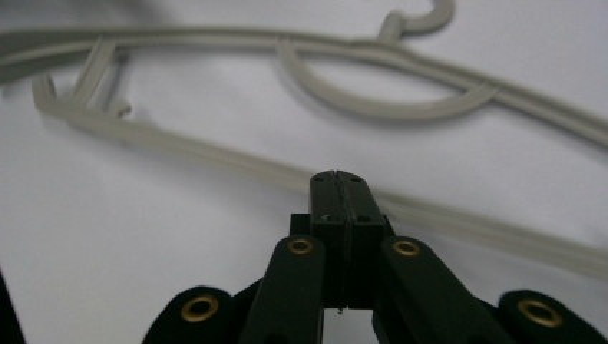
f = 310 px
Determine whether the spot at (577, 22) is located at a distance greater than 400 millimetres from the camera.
no
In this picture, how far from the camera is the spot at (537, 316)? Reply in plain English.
The camera is 53 millimetres from the spot at (537, 316).
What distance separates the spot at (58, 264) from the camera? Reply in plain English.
143 millimetres.
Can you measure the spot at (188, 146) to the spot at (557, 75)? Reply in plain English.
Close to 209 millimetres.
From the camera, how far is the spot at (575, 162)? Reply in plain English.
Its depth is about 149 millimetres.
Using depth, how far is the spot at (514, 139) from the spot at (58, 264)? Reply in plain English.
Estimated: 228 millimetres.
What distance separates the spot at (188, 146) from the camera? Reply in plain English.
167 millimetres or so.
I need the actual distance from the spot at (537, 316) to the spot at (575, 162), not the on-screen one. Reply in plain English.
Somewhere around 136 millimetres.
